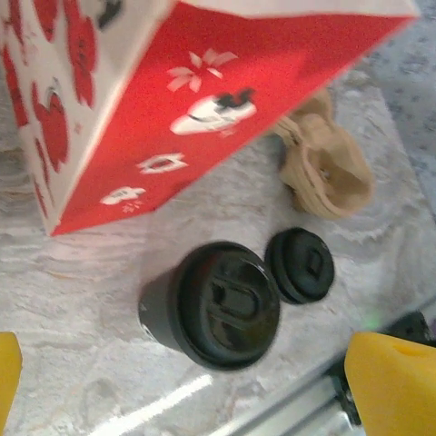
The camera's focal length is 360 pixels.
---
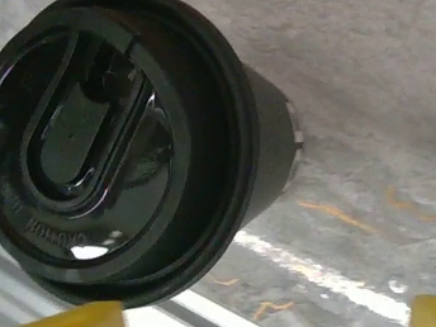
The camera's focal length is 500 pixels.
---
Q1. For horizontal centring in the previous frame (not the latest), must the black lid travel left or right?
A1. left

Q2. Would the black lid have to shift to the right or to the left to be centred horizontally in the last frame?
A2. right

